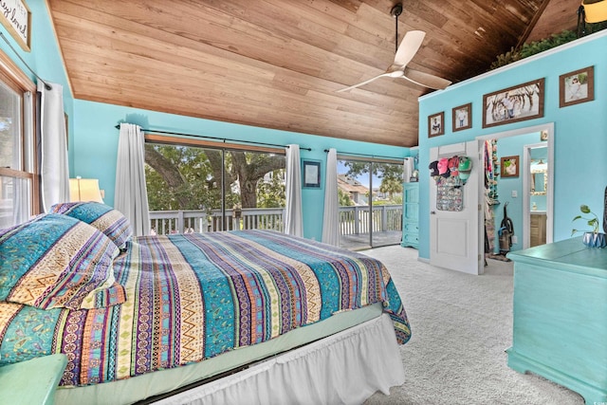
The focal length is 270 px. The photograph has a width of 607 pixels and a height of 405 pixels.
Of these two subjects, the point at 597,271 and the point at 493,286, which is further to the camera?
the point at 493,286

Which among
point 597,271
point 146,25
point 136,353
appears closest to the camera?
point 136,353

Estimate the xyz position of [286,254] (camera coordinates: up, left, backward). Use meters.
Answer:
(-0.33, 0.10, -1.70)

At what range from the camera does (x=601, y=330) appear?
140 centimetres

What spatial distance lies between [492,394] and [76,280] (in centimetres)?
211

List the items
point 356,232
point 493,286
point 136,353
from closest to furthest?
1. point 136,353
2. point 493,286
3. point 356,232

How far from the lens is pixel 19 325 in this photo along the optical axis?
2.74 feet

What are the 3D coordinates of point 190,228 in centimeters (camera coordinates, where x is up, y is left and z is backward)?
(-44, 196, -470)

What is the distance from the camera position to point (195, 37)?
2.90 metres

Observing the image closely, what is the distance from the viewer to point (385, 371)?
5.25 feet

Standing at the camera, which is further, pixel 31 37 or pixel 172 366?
pixel 31 37

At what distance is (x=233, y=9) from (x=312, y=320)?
9.72 ft

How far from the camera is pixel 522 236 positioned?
462 centimetres

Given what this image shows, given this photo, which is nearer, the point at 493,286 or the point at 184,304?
the point at 184,304

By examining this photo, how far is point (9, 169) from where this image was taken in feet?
5.21

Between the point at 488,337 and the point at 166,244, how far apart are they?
2.62 meters

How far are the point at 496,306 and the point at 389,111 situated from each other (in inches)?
135

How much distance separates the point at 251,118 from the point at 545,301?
3.97 metres

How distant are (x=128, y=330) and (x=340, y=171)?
5039mm

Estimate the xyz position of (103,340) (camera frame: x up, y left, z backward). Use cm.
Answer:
(-46, 67, -91)

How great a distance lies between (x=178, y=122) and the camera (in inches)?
152

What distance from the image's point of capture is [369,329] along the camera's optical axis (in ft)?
5.18

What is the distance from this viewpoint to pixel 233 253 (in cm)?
173
